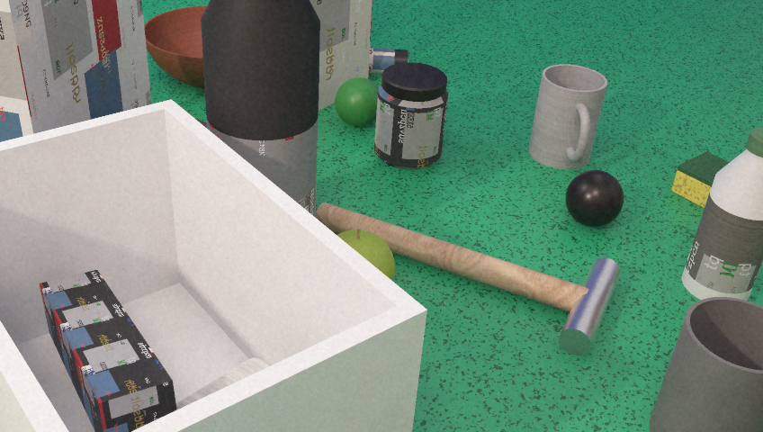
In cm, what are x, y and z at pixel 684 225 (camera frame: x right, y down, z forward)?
(30.9, 1.0, 86.1)

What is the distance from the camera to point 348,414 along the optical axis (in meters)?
0.46

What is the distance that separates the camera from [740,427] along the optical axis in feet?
1.84

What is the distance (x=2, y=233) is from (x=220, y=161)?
16.7 cm

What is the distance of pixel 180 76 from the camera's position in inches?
39.78

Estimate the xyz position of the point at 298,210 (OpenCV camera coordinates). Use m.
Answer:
(-0.053, -0.004, 0.533)

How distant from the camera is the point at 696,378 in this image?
562mm

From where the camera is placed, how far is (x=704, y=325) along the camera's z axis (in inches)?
23.91

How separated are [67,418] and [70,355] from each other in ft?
0.28

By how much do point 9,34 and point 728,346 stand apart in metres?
0.58

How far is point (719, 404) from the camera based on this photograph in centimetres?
55.7

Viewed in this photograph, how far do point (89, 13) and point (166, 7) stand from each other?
0.56m

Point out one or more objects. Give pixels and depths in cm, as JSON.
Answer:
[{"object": "jar", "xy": [410, 115], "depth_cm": 87.4}, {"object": "mug", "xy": [567, 116], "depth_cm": 90.5}]

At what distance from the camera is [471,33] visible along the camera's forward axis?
126.0 cm

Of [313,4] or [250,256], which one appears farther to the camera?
[313,4]

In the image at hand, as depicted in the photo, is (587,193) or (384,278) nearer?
(384,278)

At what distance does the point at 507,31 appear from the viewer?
4.186 feet

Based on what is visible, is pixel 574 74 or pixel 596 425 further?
pixel 574 74
